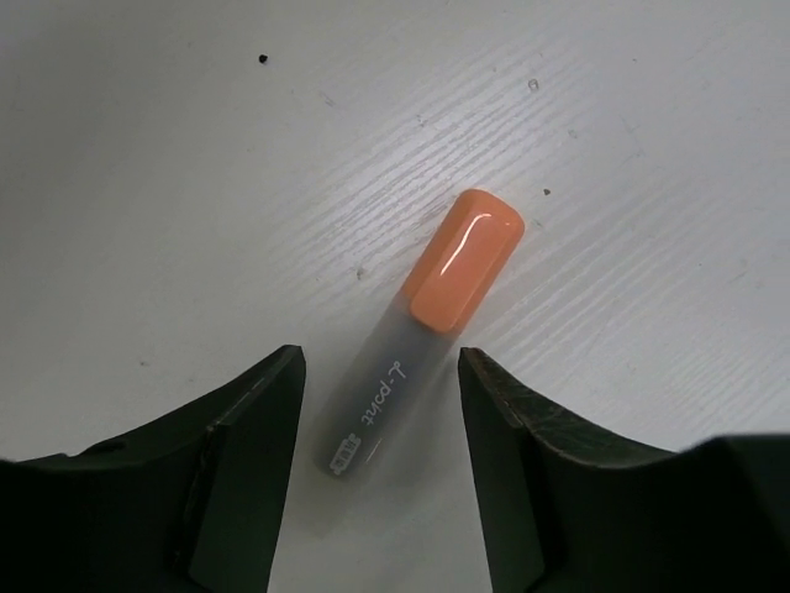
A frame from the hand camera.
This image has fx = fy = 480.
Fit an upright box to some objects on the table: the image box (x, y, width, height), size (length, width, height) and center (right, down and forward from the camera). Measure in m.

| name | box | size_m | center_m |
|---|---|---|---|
| orange and gray highlighter | [316, 189, 209, 289] | [0.095, 0.023, 0.016] | [0.006, 0.012, 0.151] |

